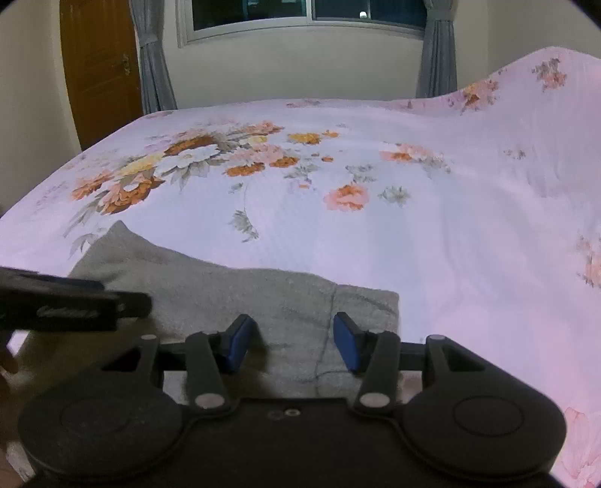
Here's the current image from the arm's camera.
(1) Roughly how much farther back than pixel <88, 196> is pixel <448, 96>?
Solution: 299 millimetres
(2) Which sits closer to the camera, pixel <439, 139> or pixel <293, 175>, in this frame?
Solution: pixel <293, 175>
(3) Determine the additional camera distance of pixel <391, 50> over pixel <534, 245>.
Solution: 1085 millimetres
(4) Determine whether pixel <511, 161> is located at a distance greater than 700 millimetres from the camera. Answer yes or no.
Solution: no
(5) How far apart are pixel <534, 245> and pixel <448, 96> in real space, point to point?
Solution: 736 millimetres
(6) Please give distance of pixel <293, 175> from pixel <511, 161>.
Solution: 425 millimetres
